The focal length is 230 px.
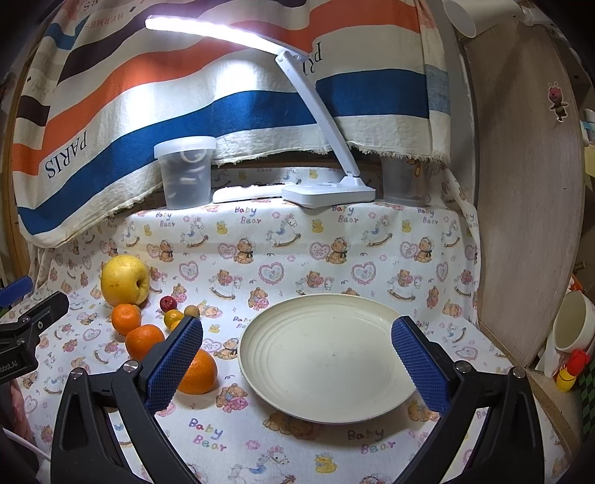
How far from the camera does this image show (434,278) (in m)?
0.293

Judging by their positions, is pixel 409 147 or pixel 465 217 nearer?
pixel 409 147

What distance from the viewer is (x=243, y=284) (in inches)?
12.85

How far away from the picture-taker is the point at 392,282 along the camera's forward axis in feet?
0.998

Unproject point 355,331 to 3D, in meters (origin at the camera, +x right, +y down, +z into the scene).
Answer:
(0.070, 0.098, 0.259)

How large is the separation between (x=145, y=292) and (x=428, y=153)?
1.482 feet

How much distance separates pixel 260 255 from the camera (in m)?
0.319

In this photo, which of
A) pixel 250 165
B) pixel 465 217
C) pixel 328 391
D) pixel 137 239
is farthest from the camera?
pixel 250 165

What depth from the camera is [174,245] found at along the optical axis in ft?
1.031

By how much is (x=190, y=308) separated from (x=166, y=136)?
0.289m

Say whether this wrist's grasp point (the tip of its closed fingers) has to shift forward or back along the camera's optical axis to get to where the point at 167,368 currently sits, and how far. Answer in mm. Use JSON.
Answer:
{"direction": "back", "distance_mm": 60}

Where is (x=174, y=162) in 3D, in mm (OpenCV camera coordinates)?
(-181, -130, 282)

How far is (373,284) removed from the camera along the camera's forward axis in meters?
0.312

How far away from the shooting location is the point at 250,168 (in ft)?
1.310

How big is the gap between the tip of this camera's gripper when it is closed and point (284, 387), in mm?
108

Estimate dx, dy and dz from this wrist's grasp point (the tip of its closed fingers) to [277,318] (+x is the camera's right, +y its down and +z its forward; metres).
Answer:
(-0.026, 0.047, 0.146)

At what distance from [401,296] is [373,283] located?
47mm

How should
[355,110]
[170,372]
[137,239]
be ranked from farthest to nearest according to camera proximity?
[137,239] → [355,110] → [170,372]

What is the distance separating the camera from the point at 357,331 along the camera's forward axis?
25.8 centimetres

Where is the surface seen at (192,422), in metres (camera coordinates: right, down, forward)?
(-0.090, 0.147, 0.139)

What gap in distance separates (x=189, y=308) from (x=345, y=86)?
0.366 meters

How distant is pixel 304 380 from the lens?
194 mm

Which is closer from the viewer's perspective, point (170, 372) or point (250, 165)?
point (170, 372)

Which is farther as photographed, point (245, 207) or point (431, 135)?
point (245, 207)

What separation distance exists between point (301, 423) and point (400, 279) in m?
0.232

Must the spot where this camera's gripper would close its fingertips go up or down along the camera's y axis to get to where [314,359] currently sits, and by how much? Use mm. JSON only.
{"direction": "down", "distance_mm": 77}

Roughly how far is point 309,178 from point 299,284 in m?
0.192
